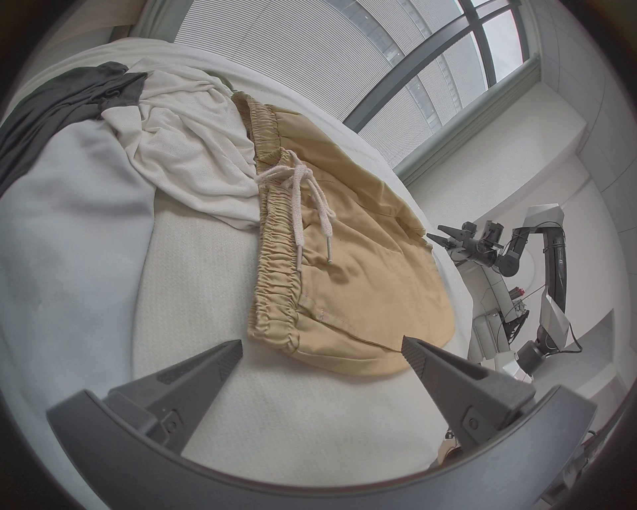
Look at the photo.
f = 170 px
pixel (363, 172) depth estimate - 21.5 centimeters
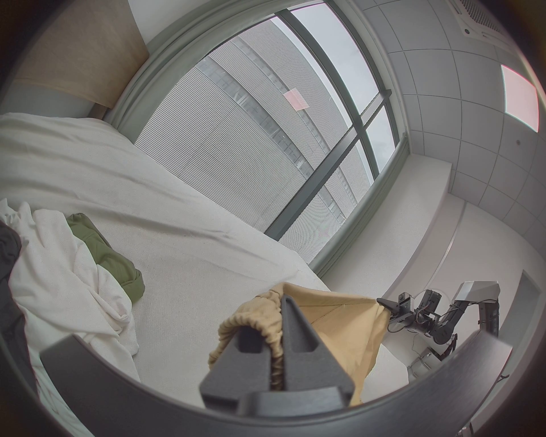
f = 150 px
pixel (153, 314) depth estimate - 15.1 centimeters
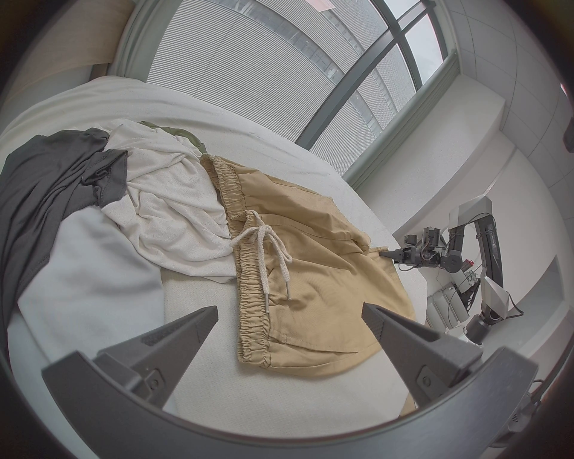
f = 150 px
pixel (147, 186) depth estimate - 12.4 centimeters
